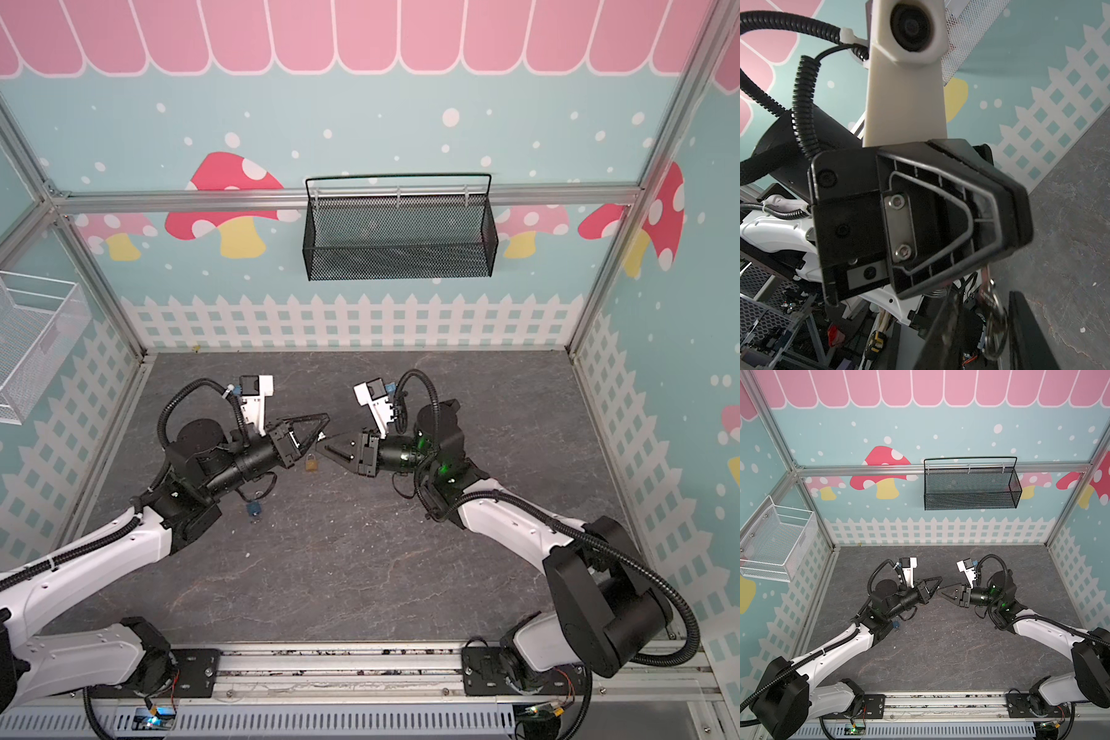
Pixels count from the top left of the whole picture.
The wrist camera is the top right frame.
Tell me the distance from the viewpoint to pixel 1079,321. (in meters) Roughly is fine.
It's roughly 0.33 m from the lens.
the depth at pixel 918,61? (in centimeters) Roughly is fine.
Approximately 13 cm.
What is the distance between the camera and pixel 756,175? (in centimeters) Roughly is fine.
About 19 cm.
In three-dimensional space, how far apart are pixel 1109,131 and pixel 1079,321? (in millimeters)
That's roughly 361 mm.
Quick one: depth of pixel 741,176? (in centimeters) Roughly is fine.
Its depth is about 19 cm.
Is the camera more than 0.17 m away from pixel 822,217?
No
